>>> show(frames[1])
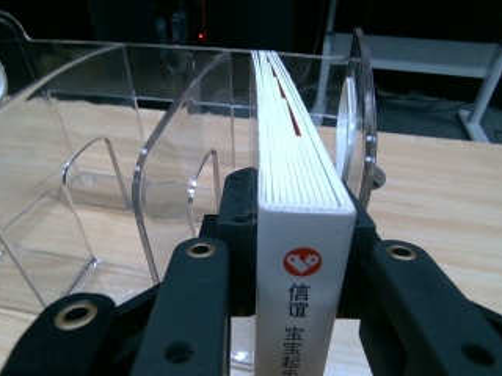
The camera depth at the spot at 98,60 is 21.5 cm.
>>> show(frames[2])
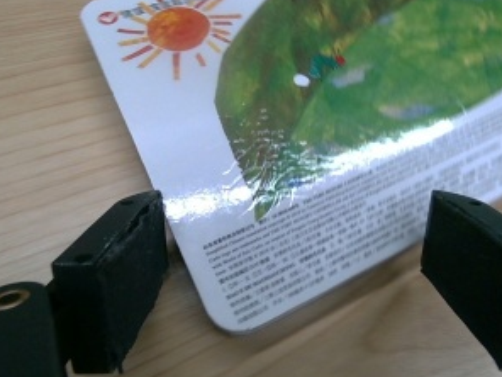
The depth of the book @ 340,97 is 11.6 cm.
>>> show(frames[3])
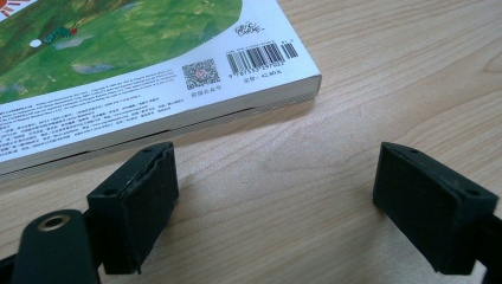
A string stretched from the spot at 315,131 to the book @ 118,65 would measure 9.5 cm.
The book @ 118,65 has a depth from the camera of 11.7 cm.
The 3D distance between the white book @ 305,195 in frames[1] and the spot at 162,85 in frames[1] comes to 21.1 cm.
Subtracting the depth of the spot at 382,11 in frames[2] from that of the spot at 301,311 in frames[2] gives -4.3 cm.
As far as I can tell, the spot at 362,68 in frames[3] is 13.6 cm from the camera.
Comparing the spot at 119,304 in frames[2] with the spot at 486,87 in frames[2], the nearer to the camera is the spot at 119,304 in frames[2].
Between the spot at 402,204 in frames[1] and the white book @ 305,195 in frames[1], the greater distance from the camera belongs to the spot at 402,204 in frames[1].
